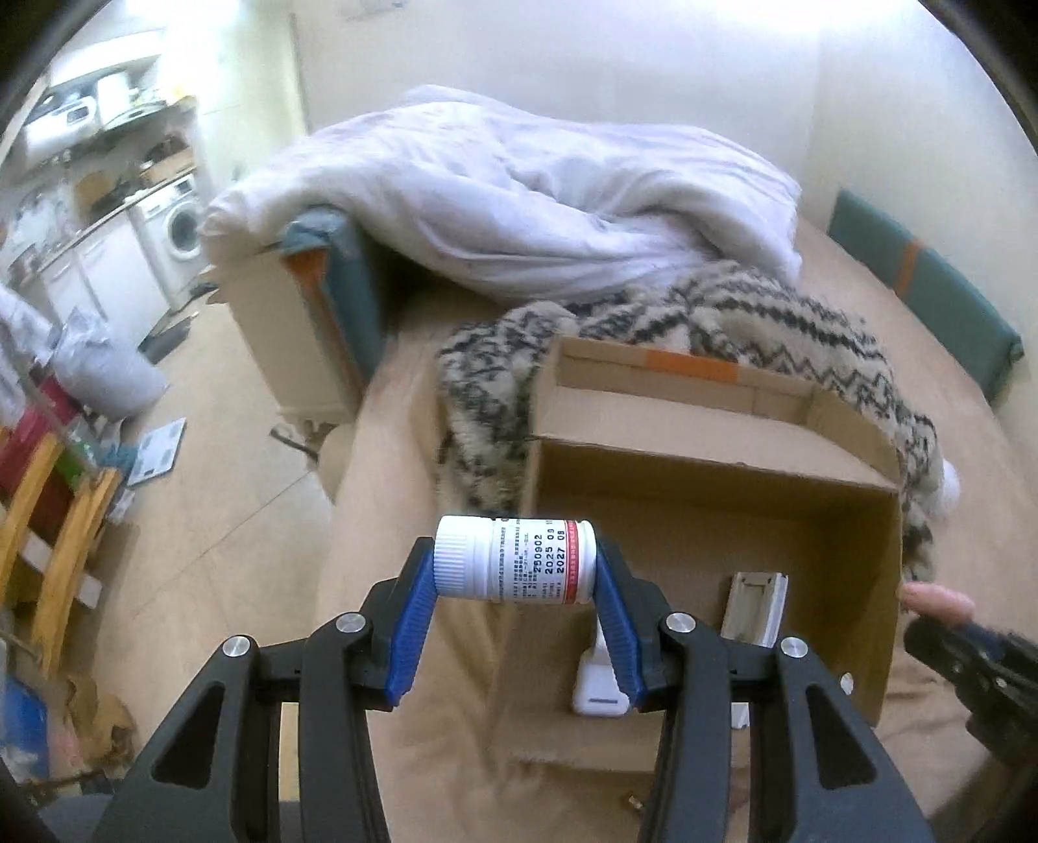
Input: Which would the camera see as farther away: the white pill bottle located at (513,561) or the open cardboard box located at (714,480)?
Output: Looks like the open cardboard box.
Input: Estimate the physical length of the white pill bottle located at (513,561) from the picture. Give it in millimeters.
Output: I'd put the white pill bottle located at (513,561) at 46 millimeters.
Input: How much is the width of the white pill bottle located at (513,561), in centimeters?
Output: Best guess: 2.4 centimeters.
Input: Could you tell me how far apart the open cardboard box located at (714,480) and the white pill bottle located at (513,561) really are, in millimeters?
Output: I'd say 186 millimeters.
